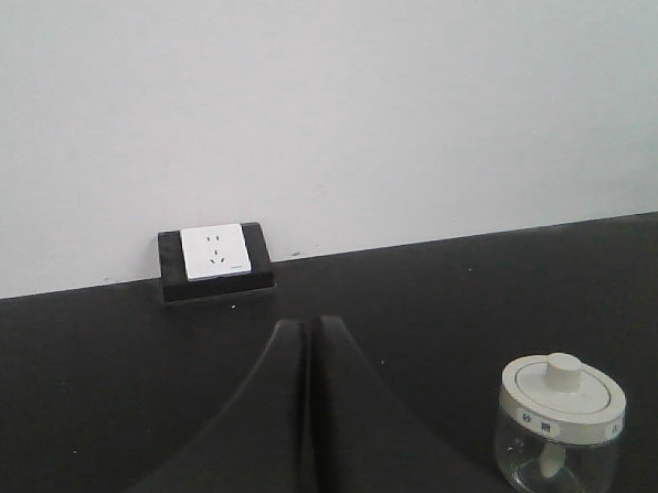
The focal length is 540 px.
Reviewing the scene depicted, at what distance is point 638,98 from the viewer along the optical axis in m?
0.972

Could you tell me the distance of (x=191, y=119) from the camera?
2.410 feet

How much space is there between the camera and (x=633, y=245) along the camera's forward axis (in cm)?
90.1

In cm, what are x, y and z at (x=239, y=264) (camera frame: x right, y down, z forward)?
(-12.5, 2.5, 75.1)

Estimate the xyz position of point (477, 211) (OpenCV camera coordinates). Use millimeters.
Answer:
(257, -62, 948)

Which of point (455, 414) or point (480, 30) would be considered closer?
point (455, 414)

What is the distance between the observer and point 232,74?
2.390ft

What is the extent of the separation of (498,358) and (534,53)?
1.727 feet

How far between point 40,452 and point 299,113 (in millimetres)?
531

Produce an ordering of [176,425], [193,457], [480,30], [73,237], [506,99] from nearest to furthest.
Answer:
[193,457] < [176,425] < [73,237] < [480,30] < [506,99]

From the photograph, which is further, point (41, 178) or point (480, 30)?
point (480, 30)

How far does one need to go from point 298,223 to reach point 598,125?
56.1cm

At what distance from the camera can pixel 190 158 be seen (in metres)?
0.754

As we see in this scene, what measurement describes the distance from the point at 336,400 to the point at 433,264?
767mm

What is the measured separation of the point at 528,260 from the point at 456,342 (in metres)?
0.287

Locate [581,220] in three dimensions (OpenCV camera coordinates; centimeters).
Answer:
(46.7, -5.0, 102.9)

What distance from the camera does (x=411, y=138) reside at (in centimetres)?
85.6

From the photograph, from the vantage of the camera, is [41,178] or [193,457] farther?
[41,178]

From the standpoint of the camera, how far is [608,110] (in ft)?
3.153

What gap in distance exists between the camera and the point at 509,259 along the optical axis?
0.850 m

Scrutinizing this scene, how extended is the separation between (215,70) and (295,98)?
11.9 centimetres

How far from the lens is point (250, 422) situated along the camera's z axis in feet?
0.251

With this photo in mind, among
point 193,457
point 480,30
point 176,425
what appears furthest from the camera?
point 480,30
